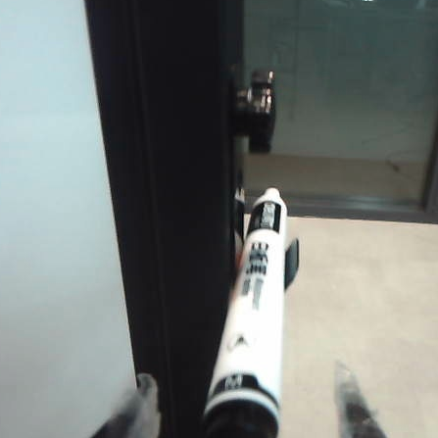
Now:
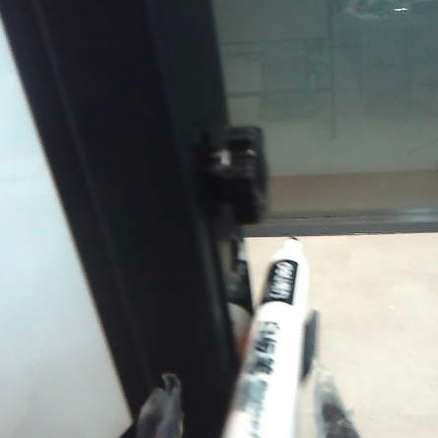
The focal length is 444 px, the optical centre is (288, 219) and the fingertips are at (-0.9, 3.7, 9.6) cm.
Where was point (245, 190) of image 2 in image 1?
[264, 123]
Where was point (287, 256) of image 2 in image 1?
[271, 199]
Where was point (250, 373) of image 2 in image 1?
[248, 273]
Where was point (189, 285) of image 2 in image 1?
[210, 197]
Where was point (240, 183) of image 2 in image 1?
[260, 118]
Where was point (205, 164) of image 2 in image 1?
[233, 101]
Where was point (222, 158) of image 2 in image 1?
[248, 96]
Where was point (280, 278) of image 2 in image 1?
[268, 214]
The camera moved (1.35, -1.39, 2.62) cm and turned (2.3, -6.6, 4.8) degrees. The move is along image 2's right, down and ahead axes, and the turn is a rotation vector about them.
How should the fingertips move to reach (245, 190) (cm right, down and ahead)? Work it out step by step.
Match in image 1: (264, 123)
Lens distortion: small
With the camera's turn undone = (264, 123) rotated by (-2.3, 6.6, -4.8) degrees = (308, 142)
Parallax in x = 308 - 245 = 63 px
Pixels from centre = 308 - 288 = 20 px
Depth = (focal length · move right - pixels from centre · move ahead) / parallax = (444 · 1.35 - 20 · 2.62) / 63 = (599.4 - 52.4) / 63 = 547 / 63 = 8.7 cm
Right of the camera = (x - centre x) · depth / focal length = (245 - 288) · 8.7 / 444 = -0.8 cm
Down from the camera = (y - centre y) · depth / focal length = (190 - 219) · 8.7 / 444 = -0.6 cm
From the fingertips = (right, down, depth) - fingertips = (-0.8, -0.6, 8.7) - (-0.9, 3.7, 9.6) = (0.1, -4.3, -0.9) cm
Between the fingers? no
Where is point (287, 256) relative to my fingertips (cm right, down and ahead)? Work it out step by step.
Match in image 1: (271, 199)
Lens distortion: small
With the camera's turn undone = (271, 199) rotated by (-2.3, 6.6, -4.8) degrees = (321, 216)
Parallax in y = 216 - 256 = -40 px
Pixels from centre = 216 - 219 = -3 px
Depth = (focal length · move down - pixels from centre · move ahead) / parallax = (444 · (-1.39) - (-3) · 2.62) / (-40) = (-617.16 - (-7.86)) / (-40) = -609.3 / (-40) = 15.2 cm
Right of the camera = (x - centre x) · depth / focal length = (287 - 288) · 15.2 / 444 = 0.0 cm
Down from the camera = (y - centre y) · depth / focal length = (256 - 219) · 15.2 / 444 = 1.3 cm
From the fingertips = (right, down, depth) - fingertips = (0.0, 1.3, 15.2) - (-0.9, 3.7, 9.6) = (0.9, -2.4, 5.6) cm
Between the fingers? no
